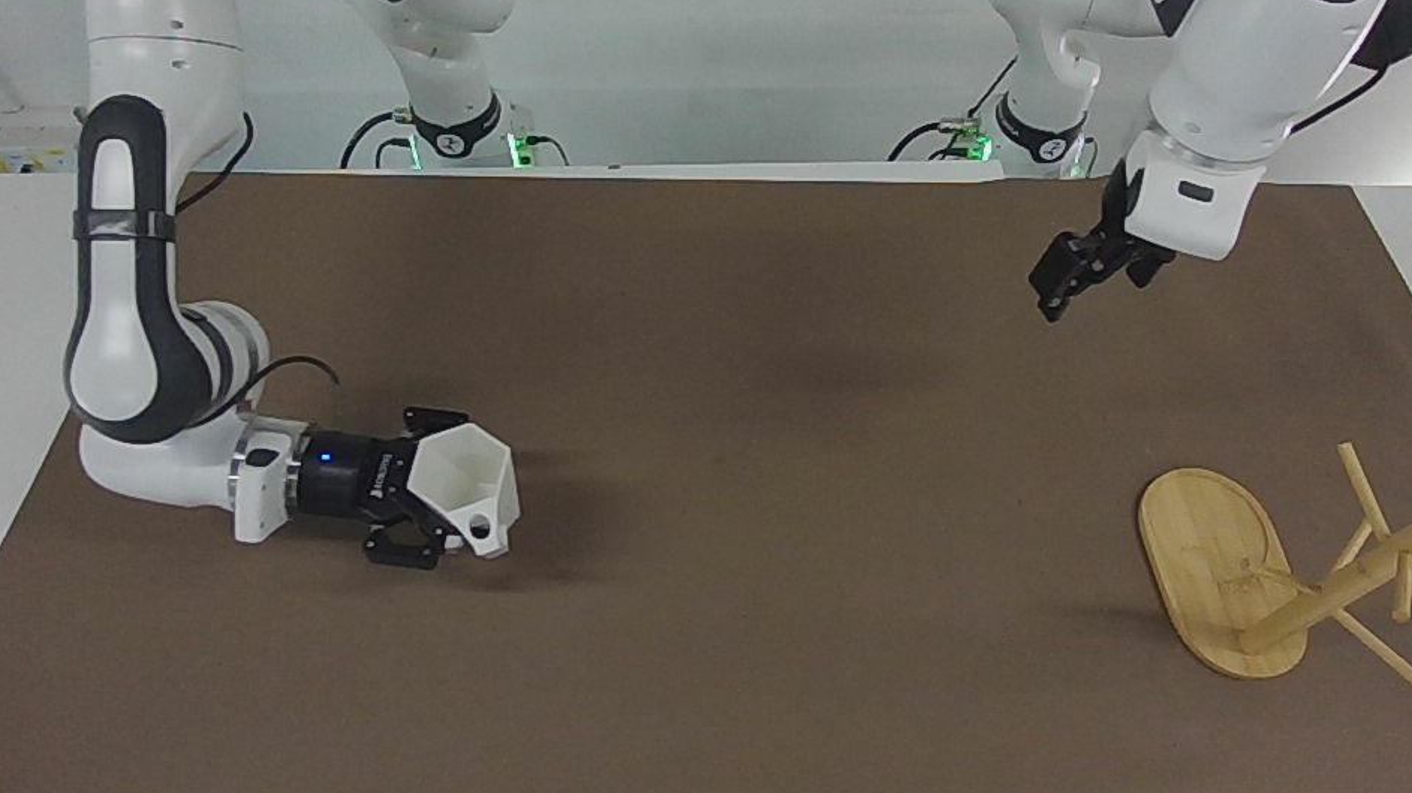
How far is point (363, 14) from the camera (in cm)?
113.2
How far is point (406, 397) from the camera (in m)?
1.029
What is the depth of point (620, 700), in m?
0.844
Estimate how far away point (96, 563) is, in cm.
91.0
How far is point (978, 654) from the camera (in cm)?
87.7
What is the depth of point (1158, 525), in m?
0.941
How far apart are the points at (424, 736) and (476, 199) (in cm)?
67.5
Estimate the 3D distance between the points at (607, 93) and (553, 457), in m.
1.115
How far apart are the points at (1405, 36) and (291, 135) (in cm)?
195.0
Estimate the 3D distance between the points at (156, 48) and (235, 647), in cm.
53.5
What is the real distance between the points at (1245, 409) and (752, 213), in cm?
63.0
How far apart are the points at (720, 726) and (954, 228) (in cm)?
69.1
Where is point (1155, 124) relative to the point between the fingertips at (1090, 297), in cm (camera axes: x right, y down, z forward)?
-3.1, -9.8, -18.8
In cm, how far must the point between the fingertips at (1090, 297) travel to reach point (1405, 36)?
28.1
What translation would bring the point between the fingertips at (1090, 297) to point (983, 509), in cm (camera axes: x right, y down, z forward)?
-4.0, 21.1, 19.0
